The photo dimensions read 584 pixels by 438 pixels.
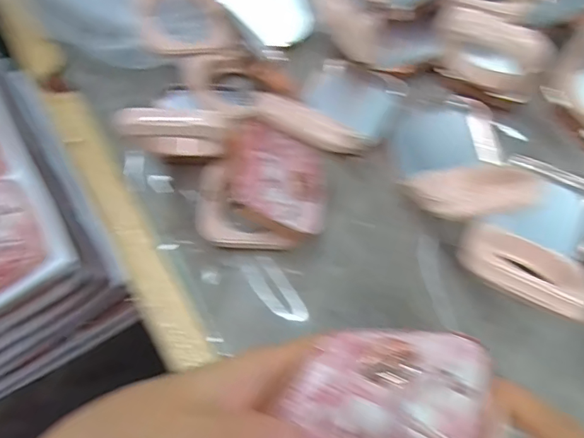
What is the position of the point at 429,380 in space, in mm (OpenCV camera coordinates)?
(52, 61, 183)

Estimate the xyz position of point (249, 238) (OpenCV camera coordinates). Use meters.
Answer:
(-0.032, 0.015, 0.365)

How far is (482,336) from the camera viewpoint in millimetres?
336

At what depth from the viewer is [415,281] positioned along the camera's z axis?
358 millimetres

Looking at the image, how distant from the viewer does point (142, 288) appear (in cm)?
34.2

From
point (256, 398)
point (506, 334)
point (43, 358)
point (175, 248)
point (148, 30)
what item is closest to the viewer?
point (256, 398)

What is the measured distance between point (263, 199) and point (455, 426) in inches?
7.80

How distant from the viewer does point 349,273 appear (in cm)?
36.3

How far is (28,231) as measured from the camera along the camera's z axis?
13.52 inches

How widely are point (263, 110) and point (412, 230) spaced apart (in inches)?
5.74

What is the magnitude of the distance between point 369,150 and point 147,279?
19.8 centimetres

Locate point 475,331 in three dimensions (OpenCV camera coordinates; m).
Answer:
(0.129, 0.078, 0.337)

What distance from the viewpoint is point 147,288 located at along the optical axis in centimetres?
34.3

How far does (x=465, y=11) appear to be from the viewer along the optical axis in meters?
0.344

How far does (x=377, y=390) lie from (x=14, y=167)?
1.080ft

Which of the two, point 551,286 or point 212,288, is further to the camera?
point 212,288

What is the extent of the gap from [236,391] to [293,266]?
0.172 m

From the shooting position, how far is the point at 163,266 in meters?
0.360

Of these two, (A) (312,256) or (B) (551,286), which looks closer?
(B) (551,286)

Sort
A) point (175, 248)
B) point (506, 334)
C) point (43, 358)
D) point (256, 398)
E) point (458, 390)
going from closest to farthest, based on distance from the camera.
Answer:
point (458, 390) < point (256, 398) < point (506, 334) < point (175, 248) < point (43, 358)

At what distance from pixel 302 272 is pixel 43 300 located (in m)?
0.217

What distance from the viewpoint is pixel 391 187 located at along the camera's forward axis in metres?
0.385

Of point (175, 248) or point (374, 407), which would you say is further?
point (175, 248)
